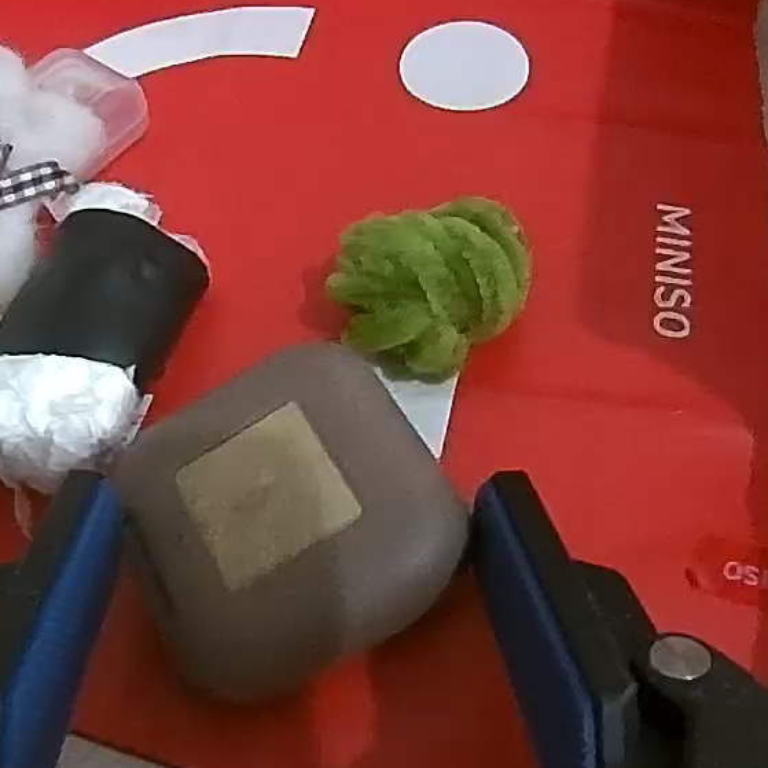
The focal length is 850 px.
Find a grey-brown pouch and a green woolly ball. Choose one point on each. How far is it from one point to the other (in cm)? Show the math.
Grey-brown pouch: at (291, 541), depth ≈ 11.5 cm
Green woolly ball: at (429, 274), depth ≈ 14.1 cm
Gap across the image ≈ 4.4 cm
Depth gap = 14.1 − 11.5 = 2.6 cm
Straight-line distance = √(gap across the image² + depth gap²) = √(4.4² + 2.6²) = 5.1 cm
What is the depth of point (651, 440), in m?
0.14
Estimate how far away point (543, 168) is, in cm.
18.1
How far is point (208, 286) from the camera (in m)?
0.17
